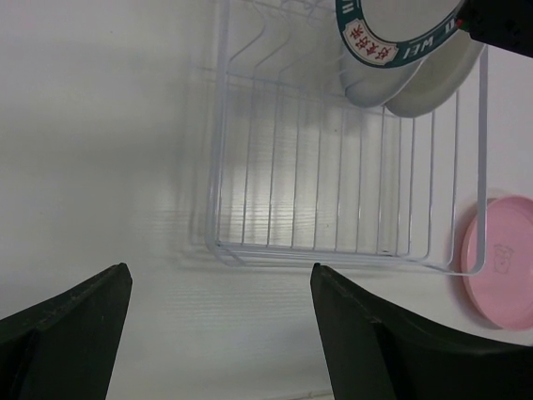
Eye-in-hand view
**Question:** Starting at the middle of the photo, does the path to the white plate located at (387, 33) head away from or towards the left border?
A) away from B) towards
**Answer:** A

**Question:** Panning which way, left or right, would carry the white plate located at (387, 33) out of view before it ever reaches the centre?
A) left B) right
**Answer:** A

